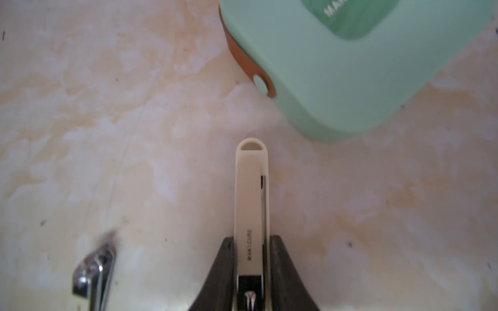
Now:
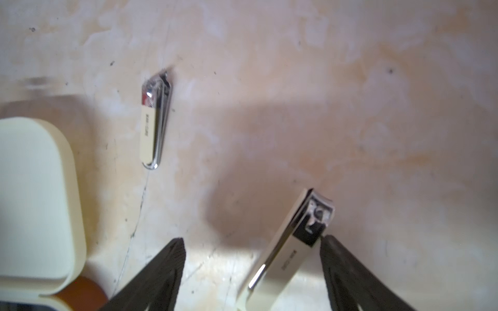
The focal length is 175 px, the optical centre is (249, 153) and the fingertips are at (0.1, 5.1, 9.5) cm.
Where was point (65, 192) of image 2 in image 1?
out of view
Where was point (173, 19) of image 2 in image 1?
[119, 175]
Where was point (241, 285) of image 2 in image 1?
out of view
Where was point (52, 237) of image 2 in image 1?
out of view
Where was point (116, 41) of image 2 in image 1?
[51, 196]
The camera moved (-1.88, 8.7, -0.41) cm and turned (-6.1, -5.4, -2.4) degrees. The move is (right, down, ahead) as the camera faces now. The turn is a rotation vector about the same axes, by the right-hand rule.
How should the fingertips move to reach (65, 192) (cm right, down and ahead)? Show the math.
Same point in image 1: out of view, so can't triangulate
Estimated depth ≈ 12.1 cm
Right of the camera ≈ -12.7 cm
Down from the camera ≈ 2.5 cm
Offset = (right, down, depth) - fingertips = (-12.7, 2.5, 12.1) - (0.1, 5.1, 9.5) = (-12.8, -2.6, 2.6) cm
Would the fingertips close on that exact spot? no
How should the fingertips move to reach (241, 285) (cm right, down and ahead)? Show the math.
Same point in image 1: out of view, so can't triangulate
Estimated depth ≈ 11.4 cm
Right of the camera ≈ -0.5 cm
Down from the camera ≈ 8.1 cm
Offset = (right, down, depth) - fingertips = (-0.5, 8.1, 11.4) - (0.1, 5.1, 9.5) = (-0.6, 3.0, 1.9) cm
Would the fingertips close on that exact spot? no
